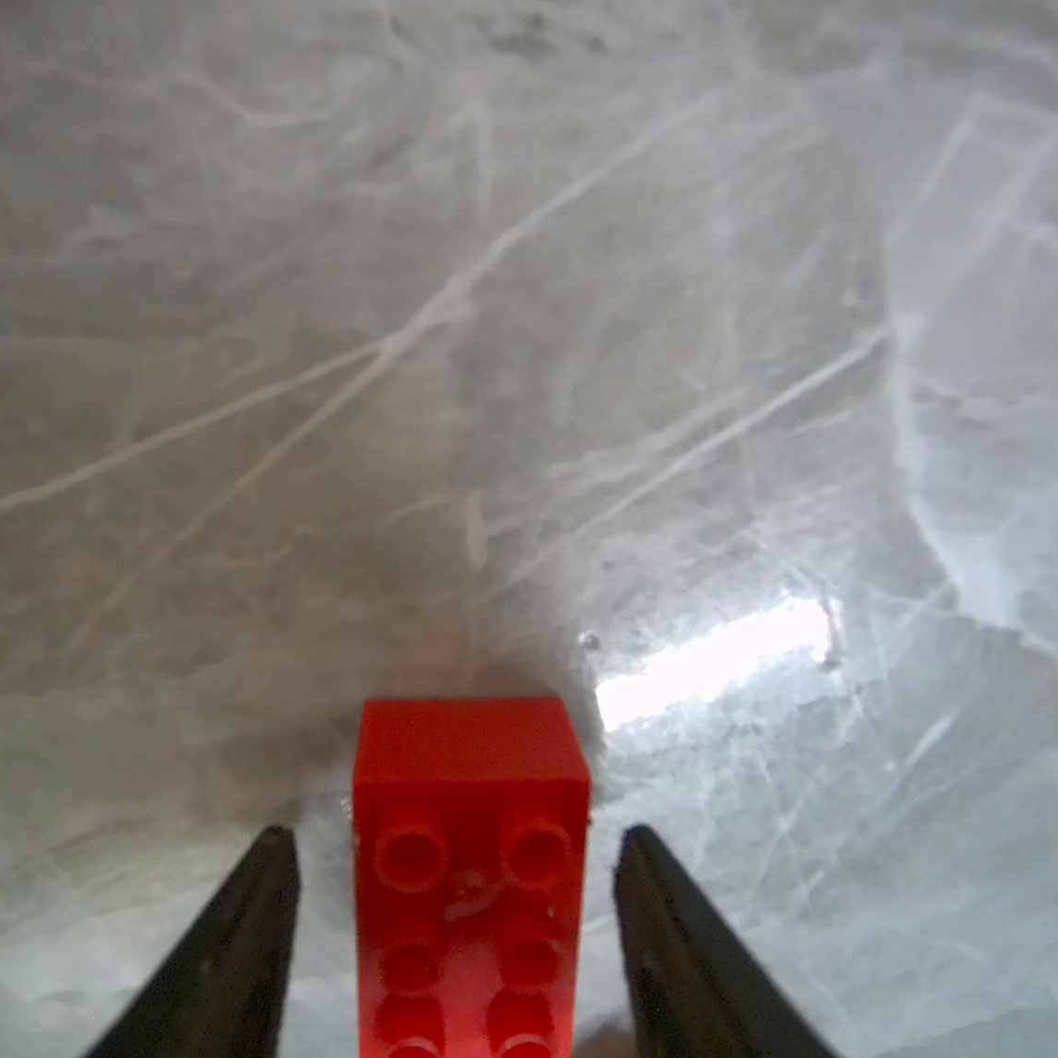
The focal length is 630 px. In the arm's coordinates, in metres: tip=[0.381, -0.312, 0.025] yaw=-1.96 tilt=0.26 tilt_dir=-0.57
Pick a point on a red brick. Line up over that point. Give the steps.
Red brick: pixel (471, 889)
Going straight down, the gripper lands at: (454, 869)
Gap right in the picture ≈ 0.001 m
Gap up in the picture ≈ 0.005 m, ignoring height (the point only appears below the landing spot because of the viewpoint)
Picture right, in the arm's axes = (cos(yaw), sin(yaw)) = (cos(-1.96), sin(-1.96)) = (-0.379, -0.925)
Picture up, in the arm's axes = (-sin(yaw), cos(yaw)) = (0.925, -0.379)
Move = gap right · picture right + gap up · picture up = 0.001 · (-0.379, -0.925) + 0.005 · (0.925, -0.379) = (0.004, -0.003) m
New position = tip + move = (0.381, -0.312) + (0.004, -0.003) = (0.385, -0.315) m
Distance to move = √(0.004² + (-0.003)²) = 0.005 m
Lined up before moving (within 0.02 m)? 0.005 < 0.02, so yes
